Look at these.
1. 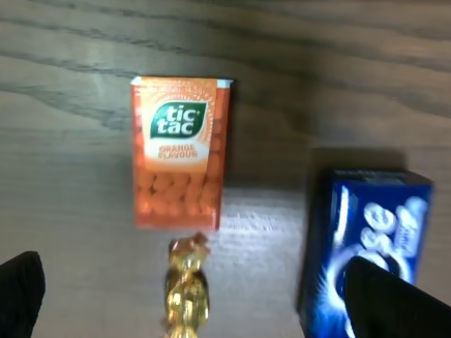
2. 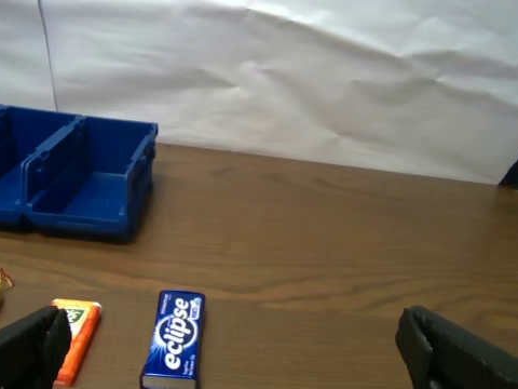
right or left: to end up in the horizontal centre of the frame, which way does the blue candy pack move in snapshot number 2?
right
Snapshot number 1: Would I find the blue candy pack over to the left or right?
right
